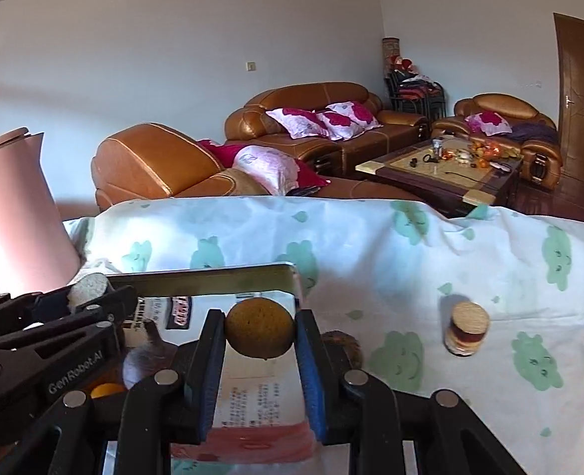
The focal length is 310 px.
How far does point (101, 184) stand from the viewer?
5.172 feet

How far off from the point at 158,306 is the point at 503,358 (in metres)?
0.312

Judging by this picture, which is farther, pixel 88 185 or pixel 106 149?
pixel 88 185

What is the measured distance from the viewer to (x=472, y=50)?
2.959 metres

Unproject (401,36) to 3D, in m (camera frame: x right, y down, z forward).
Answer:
(1.679, -2.901, 3.573)

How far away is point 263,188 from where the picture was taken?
4.040 feet

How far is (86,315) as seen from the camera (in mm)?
121

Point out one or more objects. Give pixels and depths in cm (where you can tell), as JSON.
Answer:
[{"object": "brown round fruit", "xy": [260, 328], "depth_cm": 11.0}, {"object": "dark round fruit", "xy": [346, 343]}]

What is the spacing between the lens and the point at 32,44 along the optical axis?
1.237 m

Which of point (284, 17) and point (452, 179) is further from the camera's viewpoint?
point (284, 17)

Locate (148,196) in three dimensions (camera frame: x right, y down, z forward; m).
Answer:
(-0.587, -0.173, 1.157)

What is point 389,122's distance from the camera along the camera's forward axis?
3126mm

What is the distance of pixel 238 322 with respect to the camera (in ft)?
0.366

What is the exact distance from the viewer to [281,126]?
2.400 m

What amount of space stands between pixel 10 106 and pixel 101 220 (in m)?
2.114

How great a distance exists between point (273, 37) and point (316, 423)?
325.9cm

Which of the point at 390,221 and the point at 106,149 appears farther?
the point at 106,149

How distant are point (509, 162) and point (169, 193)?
2.073 metres
